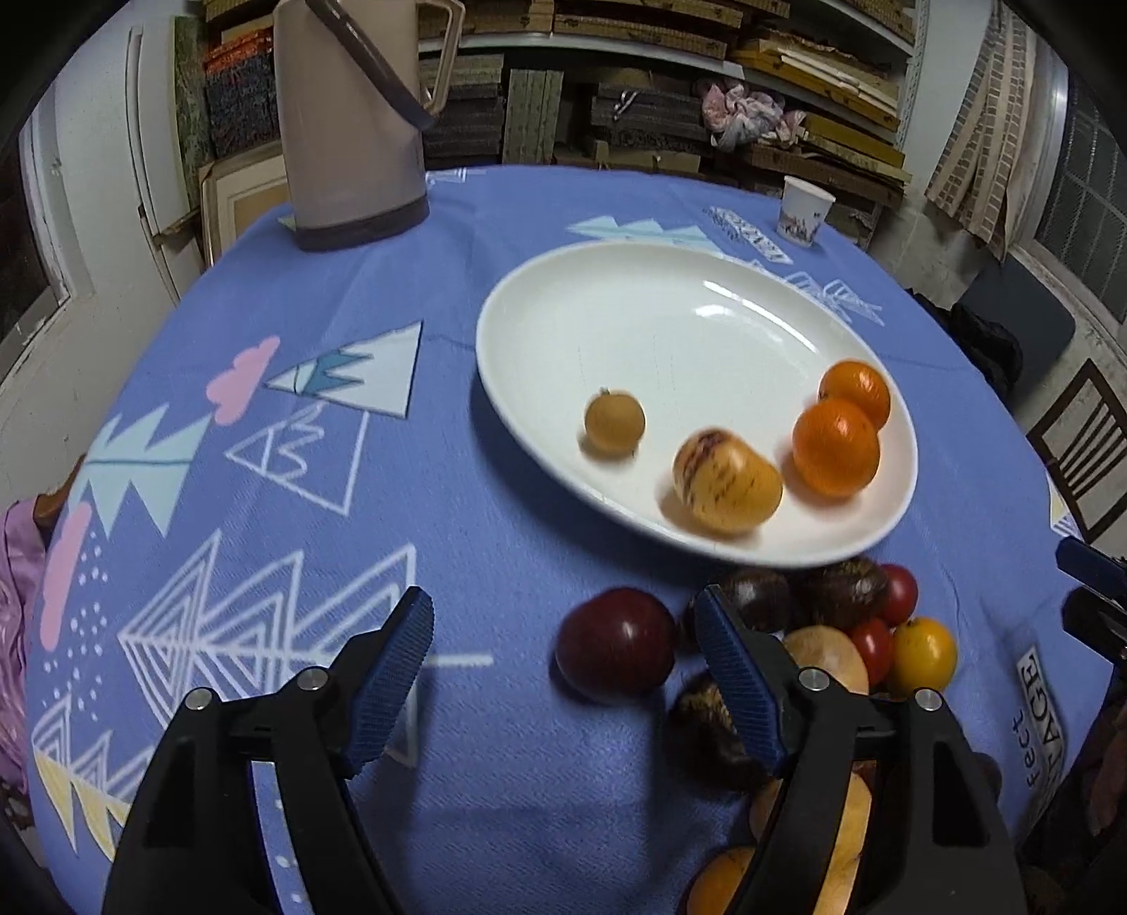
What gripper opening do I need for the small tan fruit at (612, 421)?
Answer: 2.6 cm.
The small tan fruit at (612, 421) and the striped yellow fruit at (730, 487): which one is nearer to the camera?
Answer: The striped yellow fruit.
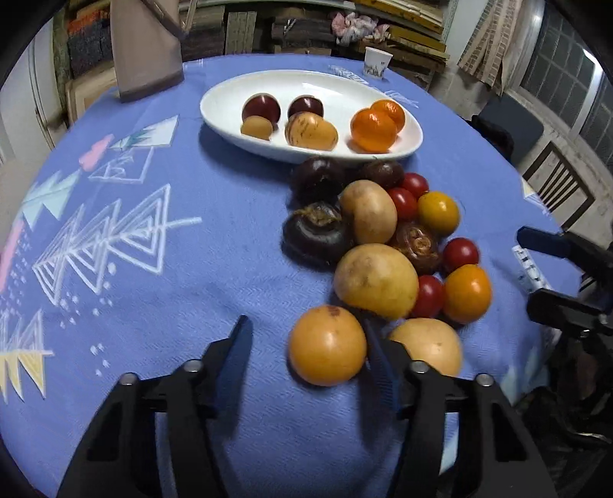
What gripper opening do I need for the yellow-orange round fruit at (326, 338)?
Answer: 3.6 cm.
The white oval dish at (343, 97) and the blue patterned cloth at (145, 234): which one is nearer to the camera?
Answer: The blue patterned cloth.
